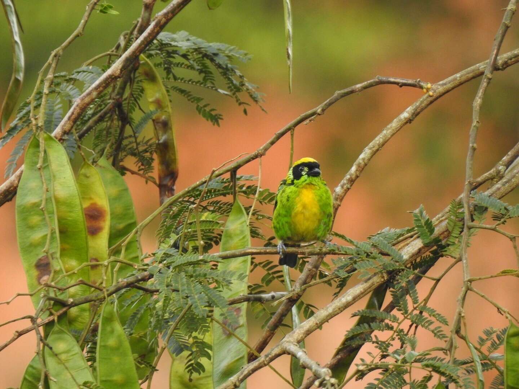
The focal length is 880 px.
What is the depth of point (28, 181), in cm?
70.3
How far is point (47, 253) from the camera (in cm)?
66.6
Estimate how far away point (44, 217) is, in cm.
69.2
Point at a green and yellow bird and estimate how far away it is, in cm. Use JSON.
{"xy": [302, 209], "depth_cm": 85.0}
